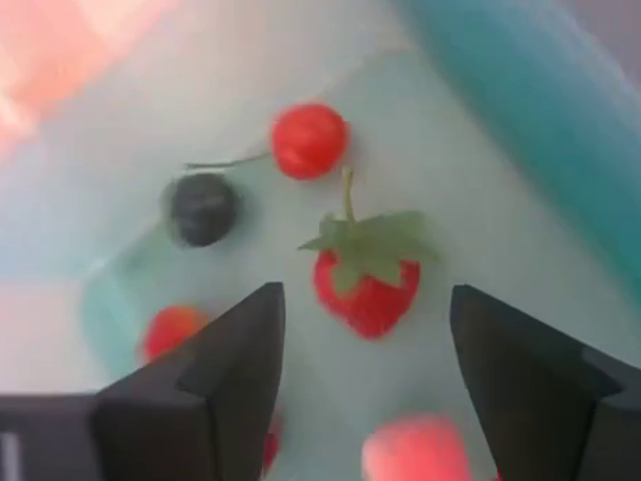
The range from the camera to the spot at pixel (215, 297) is eighteen centimetres.
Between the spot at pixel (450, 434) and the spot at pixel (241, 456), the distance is eight centimetres.
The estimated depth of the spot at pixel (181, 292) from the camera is eighteen centimetres.
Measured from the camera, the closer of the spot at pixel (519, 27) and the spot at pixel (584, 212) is the spot at pixel (519, 27).
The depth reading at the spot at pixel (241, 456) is seven centimetres.
